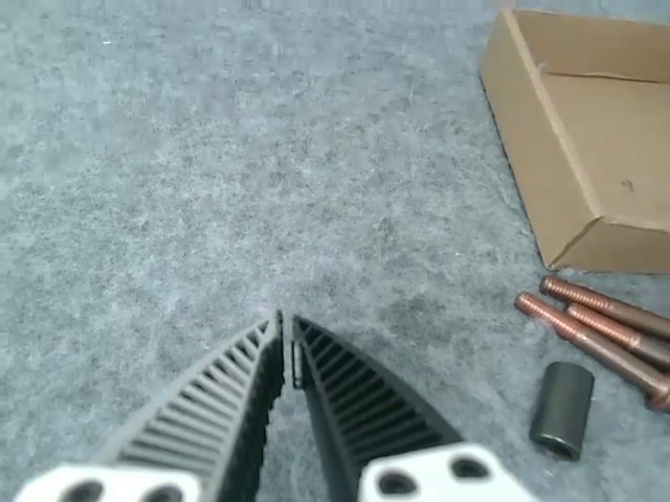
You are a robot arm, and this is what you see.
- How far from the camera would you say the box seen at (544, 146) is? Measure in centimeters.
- about 22.6 centimeters
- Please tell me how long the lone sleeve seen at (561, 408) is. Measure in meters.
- about 0.034 meters
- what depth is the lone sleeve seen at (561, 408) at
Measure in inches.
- about 6.9 inches
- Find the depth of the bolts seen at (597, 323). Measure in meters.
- about 0.204 meters
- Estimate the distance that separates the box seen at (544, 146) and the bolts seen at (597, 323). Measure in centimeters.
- about 8.4 centimeters
